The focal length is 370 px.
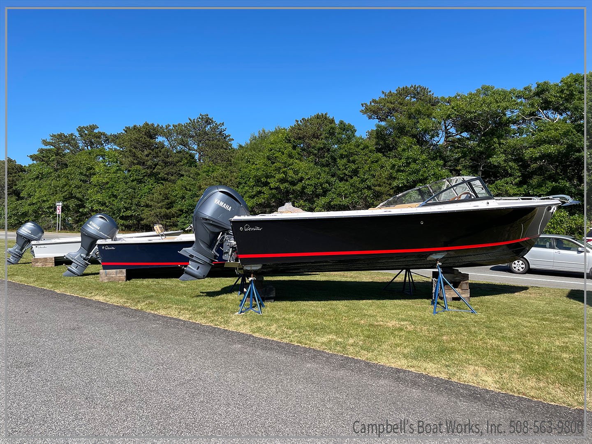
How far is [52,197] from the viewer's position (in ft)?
136

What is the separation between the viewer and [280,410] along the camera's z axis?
9.77ft

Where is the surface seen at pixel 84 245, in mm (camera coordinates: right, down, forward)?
(-6057, 677, 10523)

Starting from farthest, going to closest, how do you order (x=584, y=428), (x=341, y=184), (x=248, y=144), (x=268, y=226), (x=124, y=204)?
(x=248, y=144) → (x=124, y=204) → (x=341, y=184) → (x=268, y=226) → (x=584, y=428)

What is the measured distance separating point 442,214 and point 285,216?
8.98 feet

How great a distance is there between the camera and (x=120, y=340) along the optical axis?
4836mm

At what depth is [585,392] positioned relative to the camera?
1.98 metres

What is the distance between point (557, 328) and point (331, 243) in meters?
3.52

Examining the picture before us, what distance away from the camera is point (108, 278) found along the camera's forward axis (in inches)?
374

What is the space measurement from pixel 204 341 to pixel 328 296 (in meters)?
3.23

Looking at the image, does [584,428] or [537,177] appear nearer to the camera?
[584,428]

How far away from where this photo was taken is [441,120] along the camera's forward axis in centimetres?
2169

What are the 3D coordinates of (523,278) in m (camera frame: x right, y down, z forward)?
(6.39, 1.59, 10.32)

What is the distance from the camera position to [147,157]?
39.9 meters

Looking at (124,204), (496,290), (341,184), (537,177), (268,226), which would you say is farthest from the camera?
(124,204)

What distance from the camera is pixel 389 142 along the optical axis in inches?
1115

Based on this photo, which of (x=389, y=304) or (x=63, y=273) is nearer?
(x=389, y=304)

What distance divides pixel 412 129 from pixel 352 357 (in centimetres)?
2305

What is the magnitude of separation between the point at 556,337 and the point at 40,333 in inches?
274

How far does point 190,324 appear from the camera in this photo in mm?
5559

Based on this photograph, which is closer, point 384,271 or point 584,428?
point 584,428

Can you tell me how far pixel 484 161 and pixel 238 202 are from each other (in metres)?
17.5

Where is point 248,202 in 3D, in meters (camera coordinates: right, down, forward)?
(-3.58, -1.50, 27.67)
